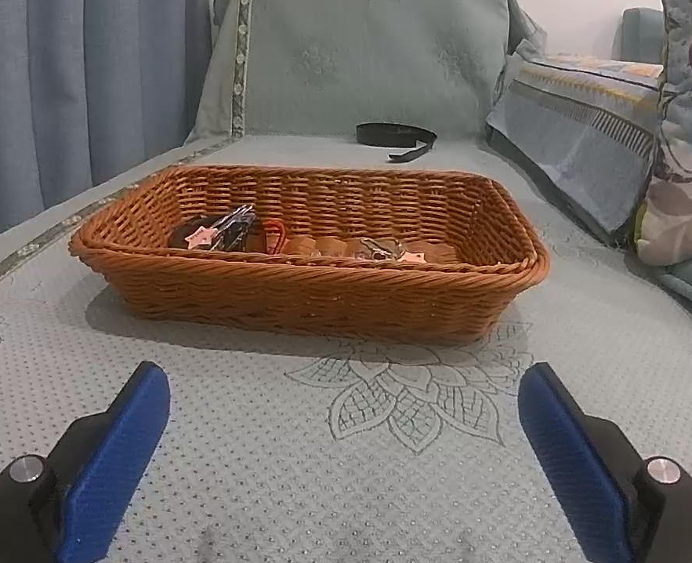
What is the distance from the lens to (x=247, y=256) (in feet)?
0.82

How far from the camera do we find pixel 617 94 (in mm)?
540

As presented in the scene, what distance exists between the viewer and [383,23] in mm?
1076

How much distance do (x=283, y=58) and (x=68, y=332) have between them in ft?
3.35

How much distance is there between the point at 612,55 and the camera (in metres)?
1.19

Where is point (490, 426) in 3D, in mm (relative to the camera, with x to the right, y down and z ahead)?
(70, 71, 221)

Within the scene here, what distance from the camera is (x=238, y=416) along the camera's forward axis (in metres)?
0.23

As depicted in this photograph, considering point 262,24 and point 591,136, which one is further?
point 262,24

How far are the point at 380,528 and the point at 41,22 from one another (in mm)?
854

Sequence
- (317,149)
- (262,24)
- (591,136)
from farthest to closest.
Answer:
(262,24) > (317,149) > (591,136)

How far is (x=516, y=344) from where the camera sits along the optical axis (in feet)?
0.95

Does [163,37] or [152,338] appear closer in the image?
[152,338]

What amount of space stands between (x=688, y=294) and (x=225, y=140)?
39.05 inches

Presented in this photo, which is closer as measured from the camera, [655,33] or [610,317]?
[610,317]

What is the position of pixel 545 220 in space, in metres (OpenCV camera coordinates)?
(0.242, -0.071, 0.550)

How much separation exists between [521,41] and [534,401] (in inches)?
49.66

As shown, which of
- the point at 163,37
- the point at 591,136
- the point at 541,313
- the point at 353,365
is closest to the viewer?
the point at 353,365

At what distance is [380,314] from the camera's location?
0.27 meters

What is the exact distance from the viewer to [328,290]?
0.848 ft

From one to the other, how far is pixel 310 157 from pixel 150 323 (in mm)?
600

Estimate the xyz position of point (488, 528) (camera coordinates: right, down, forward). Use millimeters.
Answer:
(55, 98, 166)

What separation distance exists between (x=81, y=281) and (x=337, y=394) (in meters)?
0.24

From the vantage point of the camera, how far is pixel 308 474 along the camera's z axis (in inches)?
7.64
